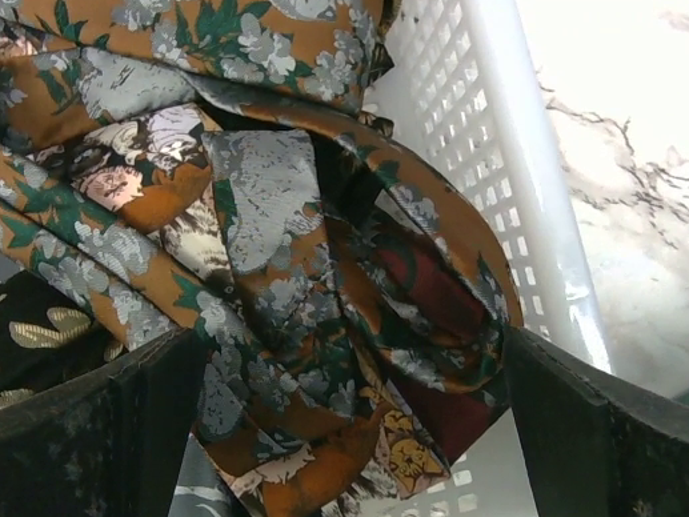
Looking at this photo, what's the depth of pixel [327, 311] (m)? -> About 0.160 meters.
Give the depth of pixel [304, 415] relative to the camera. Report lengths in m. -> It's roughly 0.157 meters from the lens.
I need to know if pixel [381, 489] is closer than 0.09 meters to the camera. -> no
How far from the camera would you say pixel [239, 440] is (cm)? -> 15.9 centimeters.
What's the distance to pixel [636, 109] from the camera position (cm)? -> Around 25.6 centimeters.
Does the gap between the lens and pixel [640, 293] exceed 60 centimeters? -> no
